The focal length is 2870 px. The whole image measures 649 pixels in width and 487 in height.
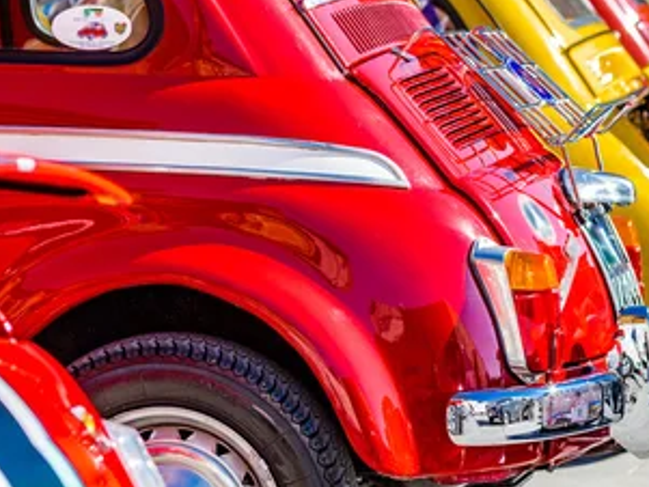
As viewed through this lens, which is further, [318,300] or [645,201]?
[645,201]

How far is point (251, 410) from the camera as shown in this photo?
6.18 m

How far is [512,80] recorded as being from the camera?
7.35 m

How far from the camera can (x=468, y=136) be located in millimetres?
6710

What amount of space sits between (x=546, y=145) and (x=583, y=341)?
0.72 m

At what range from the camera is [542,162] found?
7063 millimetres

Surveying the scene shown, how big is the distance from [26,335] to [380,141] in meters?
0.90

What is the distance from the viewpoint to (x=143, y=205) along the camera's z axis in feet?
20.8

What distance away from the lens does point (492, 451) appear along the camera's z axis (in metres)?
6.31

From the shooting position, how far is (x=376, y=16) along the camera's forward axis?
690 centimetres

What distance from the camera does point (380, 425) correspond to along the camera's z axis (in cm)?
617

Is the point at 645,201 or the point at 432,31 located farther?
the point at 645,201

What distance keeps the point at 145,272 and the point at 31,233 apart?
30 cm

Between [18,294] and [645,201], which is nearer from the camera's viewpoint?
[18,294]

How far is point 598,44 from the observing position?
414 inches

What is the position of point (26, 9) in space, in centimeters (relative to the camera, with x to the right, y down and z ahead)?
(-69, -54, 668)

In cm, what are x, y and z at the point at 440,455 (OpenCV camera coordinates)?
(25, 46, 625)

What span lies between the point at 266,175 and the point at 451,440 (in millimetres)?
713

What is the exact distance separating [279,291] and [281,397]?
0.23 metres

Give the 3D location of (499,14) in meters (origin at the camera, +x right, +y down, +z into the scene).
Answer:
(0.60, -0.79, 9.85)

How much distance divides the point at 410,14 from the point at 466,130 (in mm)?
580
